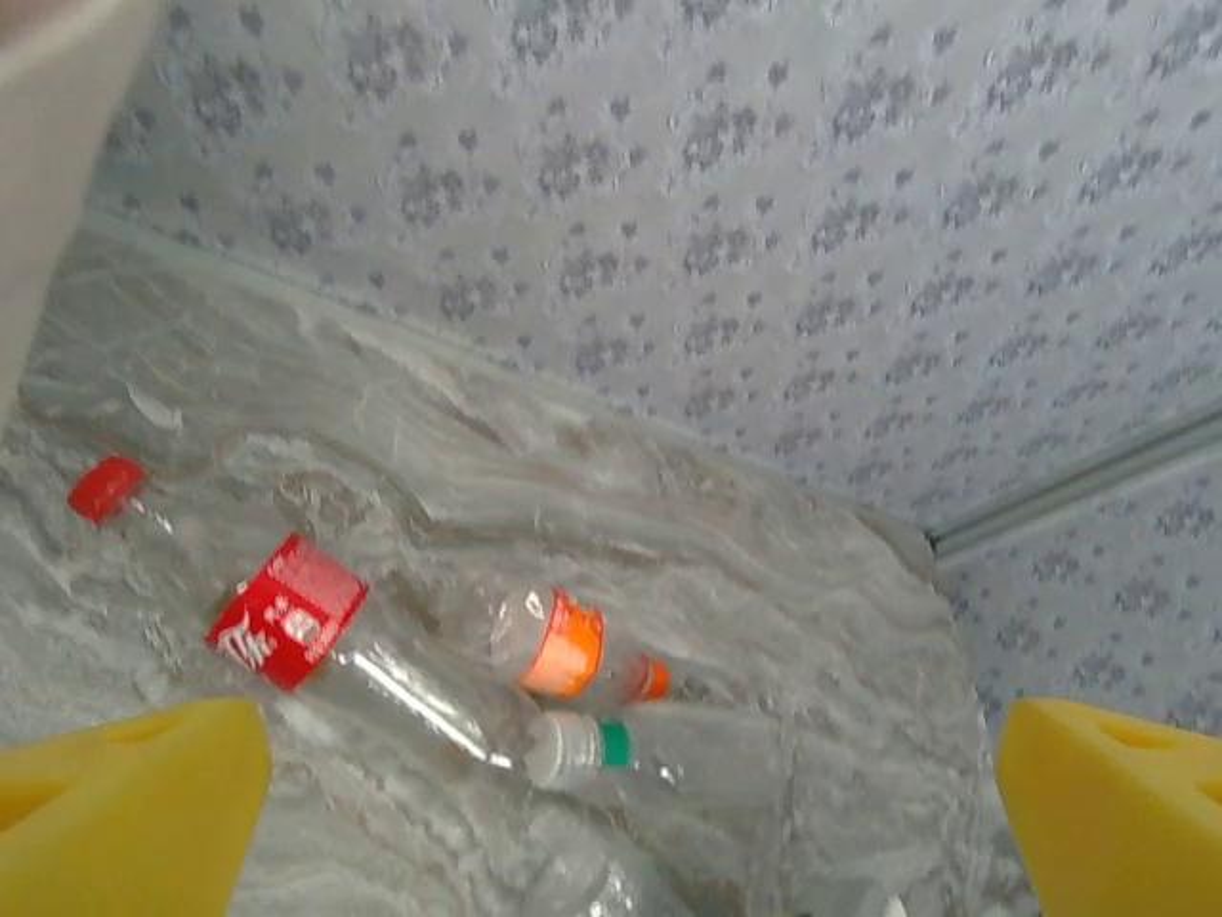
Do you know how wide the red-label bottle at (289, 612) is?
a) 1 cm
b) 9 cm
c) 2 cm
d) 5 cm
Answer:
d
Which one is closer to the lens, the red-label bottle at (289, 612) or the orange-label bottle at (564, 646), in this image?
a) the orange-label bottle
b) the red-label bottle
Answer:
b
Next, the distance between the green-cap bottle at (606, 742) and the red-label bottle at (289, 612).
a) 18 cm
b) 39 cm
Answer:
a
The green-cap bottle at (606, 742) is how far from the camera?
a) 41 cm
b) 78 cm
Answer:
a
